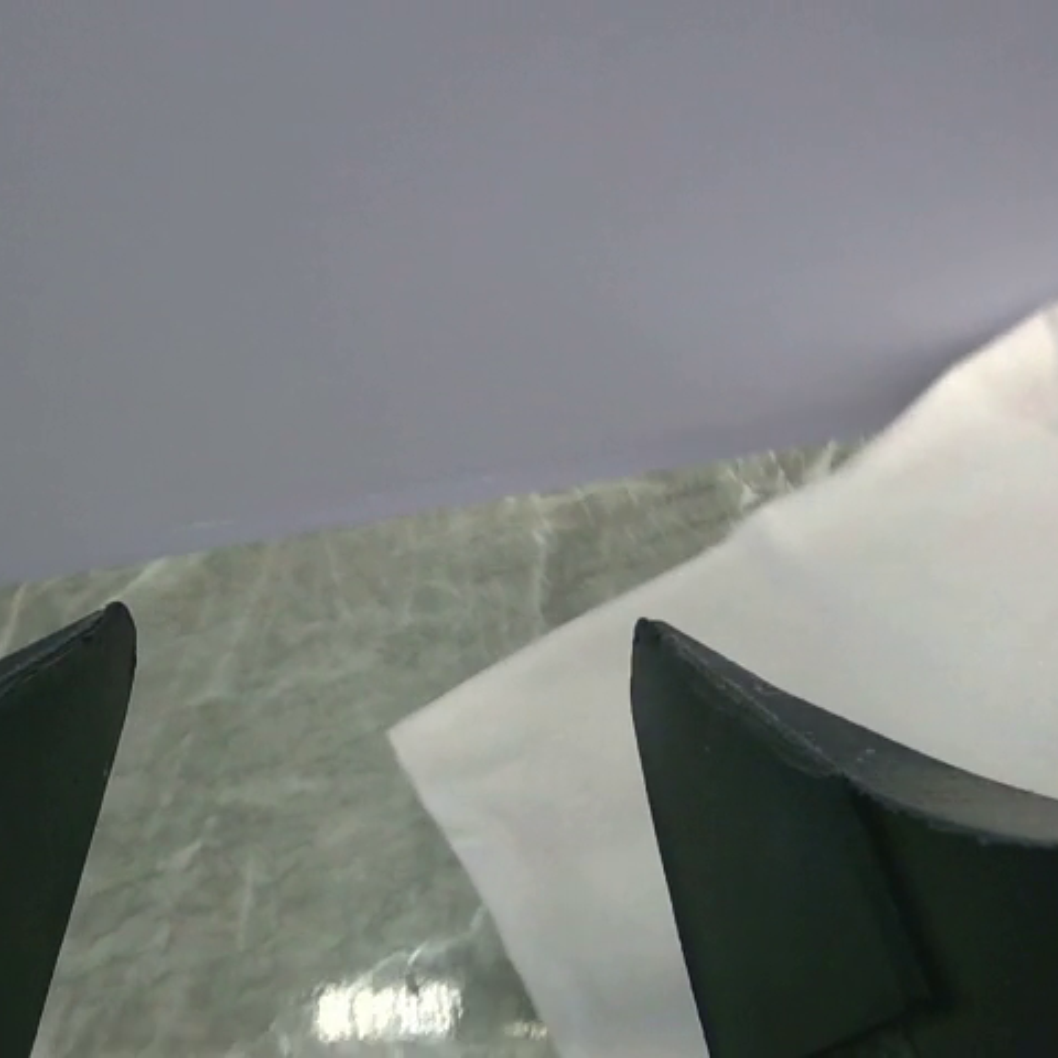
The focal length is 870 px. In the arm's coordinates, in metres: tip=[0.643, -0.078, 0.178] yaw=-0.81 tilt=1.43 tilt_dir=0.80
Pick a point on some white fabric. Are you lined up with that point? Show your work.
White fabric: pixel (929, 594)
Where the gripper would land if it went straight down: (515, 828)
Gap right in the picture ~ 0.138 m
Gap up in the picture ~ 0.066 m
Picture right, in the arm's axes = (cos(yaw), sin(yaw)) = (cos(-0.81), sin(-0.81)) = (0.689, -0.724)
Picture up, in the arm's axes = (-sin(yaw), cos(yaw)) = (0.724, 0.689)
Move = gap right * picture right + gap up * picture up = 0.138 * (0.689, -0.724) + 0.066 * (0.724, 0.689) = (0.143, -0.054) m
Goal = tip + move = (0.643, -0.078) + (0.143, -0.054) = (0.786, -0.132) m
Distance to move = sqrt(0.143**2 + (-0.054)**2) = 0.153 m
Lined up (within 0.02 m)? 0.153 >= 0.02, so no
